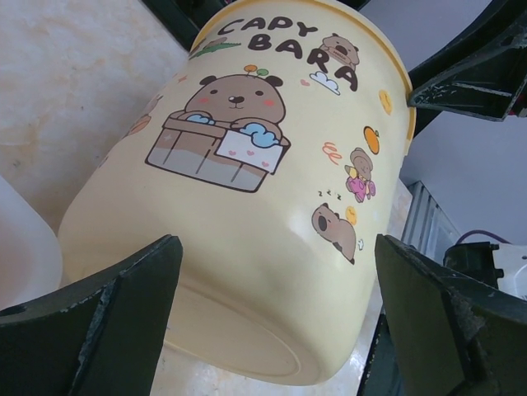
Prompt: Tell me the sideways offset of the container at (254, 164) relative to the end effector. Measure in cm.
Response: left 1.1 centimetres

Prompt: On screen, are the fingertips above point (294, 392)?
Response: yes

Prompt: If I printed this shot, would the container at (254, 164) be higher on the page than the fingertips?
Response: yes

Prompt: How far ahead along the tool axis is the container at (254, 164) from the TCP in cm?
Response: 4.2 centimetres

